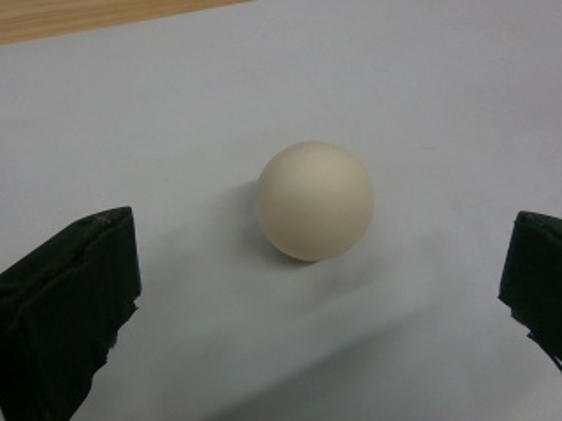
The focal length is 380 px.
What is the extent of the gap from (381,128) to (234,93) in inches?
2.88

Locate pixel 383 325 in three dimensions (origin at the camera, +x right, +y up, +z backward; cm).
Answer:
(3.5, -3.9, -12.8)

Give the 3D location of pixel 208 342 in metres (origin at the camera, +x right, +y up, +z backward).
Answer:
(-0.023, -0.042, -0.120)

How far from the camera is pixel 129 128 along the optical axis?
168 mm

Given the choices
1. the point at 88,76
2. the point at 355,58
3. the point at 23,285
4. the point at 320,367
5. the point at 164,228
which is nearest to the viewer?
the point at 23,285

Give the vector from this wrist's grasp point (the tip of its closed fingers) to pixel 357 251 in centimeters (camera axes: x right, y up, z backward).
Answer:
(1.8, -0.8, -3.0)

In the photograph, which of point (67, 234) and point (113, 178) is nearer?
point (67, 234)

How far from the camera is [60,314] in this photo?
0.211ft

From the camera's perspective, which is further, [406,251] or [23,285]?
[406,251]

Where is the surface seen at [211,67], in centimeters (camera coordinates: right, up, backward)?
(-3.6, 7.4, -19.6)

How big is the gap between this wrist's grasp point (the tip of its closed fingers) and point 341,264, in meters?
0.031

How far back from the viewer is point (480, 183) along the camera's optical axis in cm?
16.7

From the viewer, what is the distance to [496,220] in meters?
0.156

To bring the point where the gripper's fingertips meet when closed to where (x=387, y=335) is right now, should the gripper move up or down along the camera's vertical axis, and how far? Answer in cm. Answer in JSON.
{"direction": "down", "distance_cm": 3.4}

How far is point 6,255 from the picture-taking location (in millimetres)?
131

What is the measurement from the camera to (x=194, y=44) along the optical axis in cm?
20.6

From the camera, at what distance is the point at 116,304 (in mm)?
80

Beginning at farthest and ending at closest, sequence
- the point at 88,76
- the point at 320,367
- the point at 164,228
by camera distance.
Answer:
the point at 88,76 > the point at 164,228 > the point at 320,367

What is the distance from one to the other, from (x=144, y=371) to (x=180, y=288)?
1.08 inches

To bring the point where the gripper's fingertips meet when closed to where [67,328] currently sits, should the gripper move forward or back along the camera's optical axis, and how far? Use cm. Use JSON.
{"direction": "back", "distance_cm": 4.8}

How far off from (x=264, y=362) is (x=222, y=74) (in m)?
0.141

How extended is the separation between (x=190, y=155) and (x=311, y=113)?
0.202ft

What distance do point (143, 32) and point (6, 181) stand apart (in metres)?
0.110

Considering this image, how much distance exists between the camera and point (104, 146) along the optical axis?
162 millimetres

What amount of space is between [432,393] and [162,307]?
3.55 inches

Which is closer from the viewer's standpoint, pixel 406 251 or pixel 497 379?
pixel 497 379

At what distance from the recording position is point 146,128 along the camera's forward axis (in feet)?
0.554
